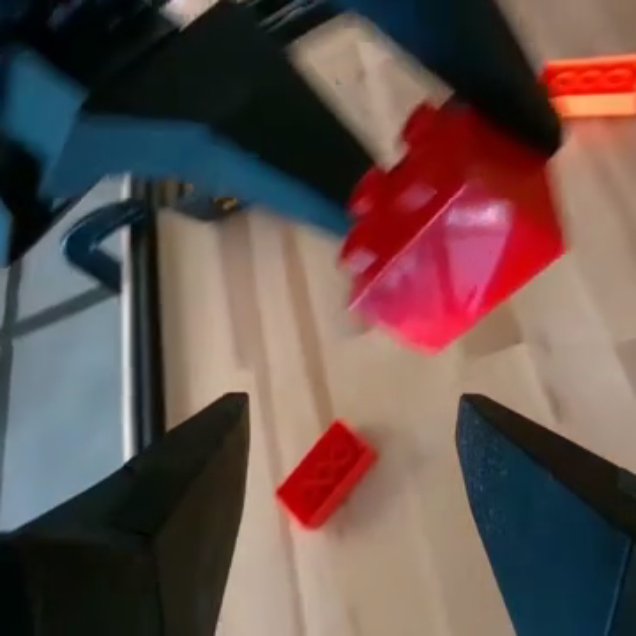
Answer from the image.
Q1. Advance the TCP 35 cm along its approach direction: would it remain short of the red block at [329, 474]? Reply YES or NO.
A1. NO

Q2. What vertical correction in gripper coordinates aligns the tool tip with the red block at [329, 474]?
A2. 0.157 m down

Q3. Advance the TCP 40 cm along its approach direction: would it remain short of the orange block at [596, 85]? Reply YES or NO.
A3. NO

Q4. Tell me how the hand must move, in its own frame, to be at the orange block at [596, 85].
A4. 0.176 m right, 0.075 m up, 0.308 m forward

